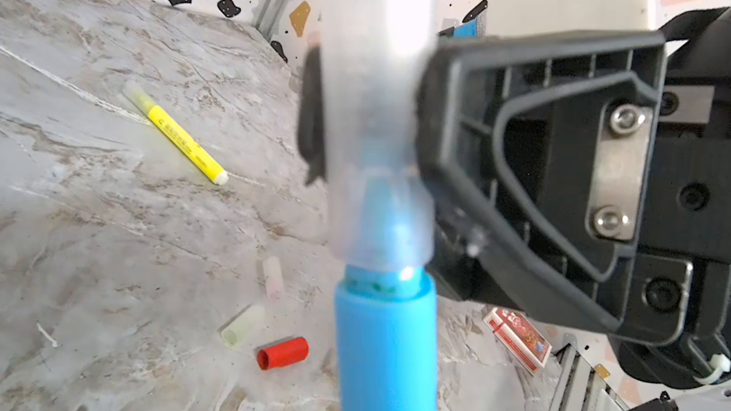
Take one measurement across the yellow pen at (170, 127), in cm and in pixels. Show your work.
True size: about 14.1 cm
Endpoints: (126, 83), (225, 182)
Apparent size = sqrt((225 - 126)^2 + (182 - 83)^2) = 140 px
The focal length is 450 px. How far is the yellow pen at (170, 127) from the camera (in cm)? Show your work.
Depth = focal length * true size / apparent size = 450 * 14.1 / 140 = 45.3 cm
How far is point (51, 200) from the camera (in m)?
0.329
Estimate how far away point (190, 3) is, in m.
0.689
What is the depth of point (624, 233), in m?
0.105
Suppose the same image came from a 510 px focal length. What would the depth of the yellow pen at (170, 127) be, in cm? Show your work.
Depth = focal length * true size / apparent size = 510 * 14.1 / 140 = 51.4 cm
